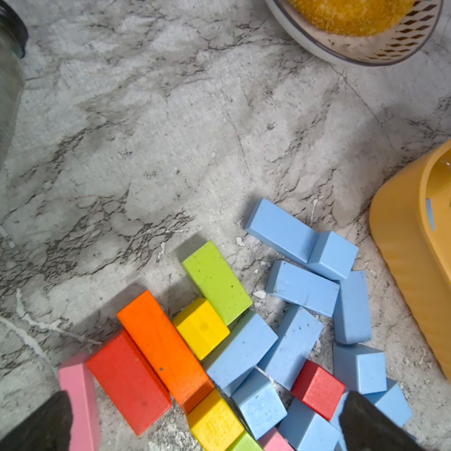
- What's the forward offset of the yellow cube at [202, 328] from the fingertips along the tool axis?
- It's 8.7 cm.
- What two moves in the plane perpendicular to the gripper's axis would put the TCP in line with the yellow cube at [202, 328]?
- You'd move 0.1 cm right and 4.6 cm down.
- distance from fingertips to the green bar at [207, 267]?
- It measures 12.2 cm.
